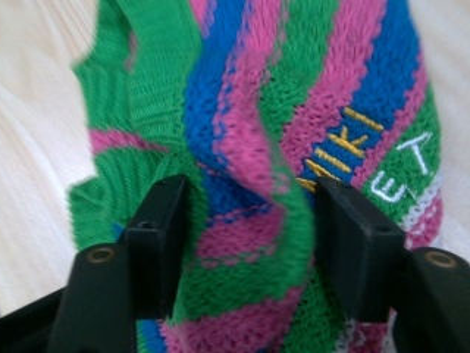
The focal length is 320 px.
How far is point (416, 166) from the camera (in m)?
0.09
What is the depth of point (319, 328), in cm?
8.9
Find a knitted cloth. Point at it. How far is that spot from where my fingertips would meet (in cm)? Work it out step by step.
Where the fingertips would meet: at (243, 195), depth ≈ 11.2 cm
Knitted cloth: at (256, 96), depth ≈ 10.0 cm
Ahead = object depth - fingertip depth = 10.0 - 11.2 = -1.2 cm
Right of the fingertips ≈ 0.3 cm
Down from the fingertips ≈ -3.1 cm
Straight-line distance = sqrt(ahead^2 + right^2 + down^2) = sqrt((-1.2)^2 + 0.3^2 + (-3.1)^2) = 3.3 cm
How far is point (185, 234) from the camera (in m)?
0.09
